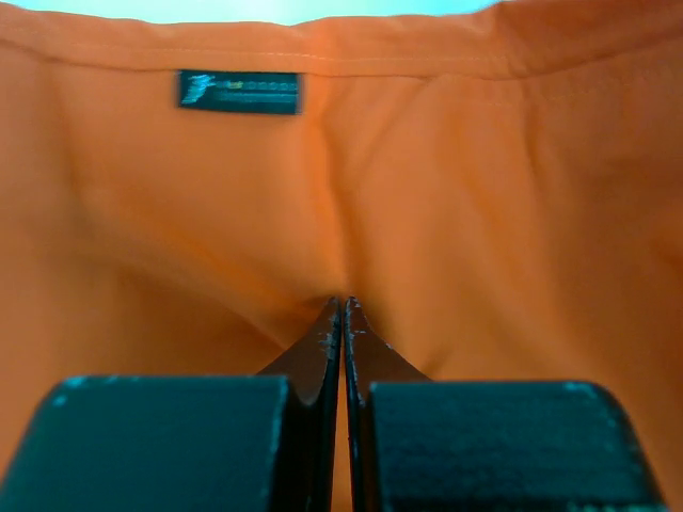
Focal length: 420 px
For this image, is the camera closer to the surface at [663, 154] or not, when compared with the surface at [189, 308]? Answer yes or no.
No.
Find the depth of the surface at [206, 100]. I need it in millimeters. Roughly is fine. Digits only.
149
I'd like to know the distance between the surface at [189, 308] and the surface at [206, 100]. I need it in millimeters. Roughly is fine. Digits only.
76
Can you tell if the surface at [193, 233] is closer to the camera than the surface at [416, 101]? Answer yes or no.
Yes.
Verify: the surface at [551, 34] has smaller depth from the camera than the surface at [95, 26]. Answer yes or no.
No.
